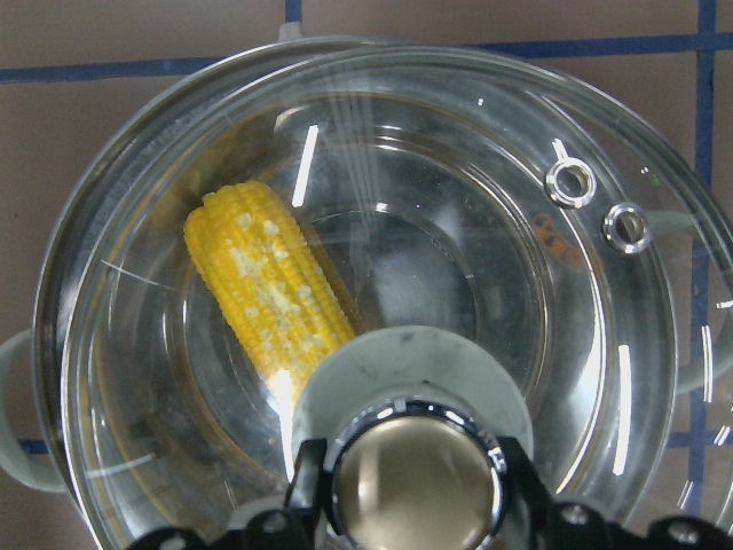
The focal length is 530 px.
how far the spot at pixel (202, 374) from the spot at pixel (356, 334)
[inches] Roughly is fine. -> 3 in
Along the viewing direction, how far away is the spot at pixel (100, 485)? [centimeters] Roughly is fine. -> 19 cm
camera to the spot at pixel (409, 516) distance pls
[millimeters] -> 126 mm
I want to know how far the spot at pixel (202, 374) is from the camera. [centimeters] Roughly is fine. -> 27 cm
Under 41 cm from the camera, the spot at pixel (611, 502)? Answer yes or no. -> Yes
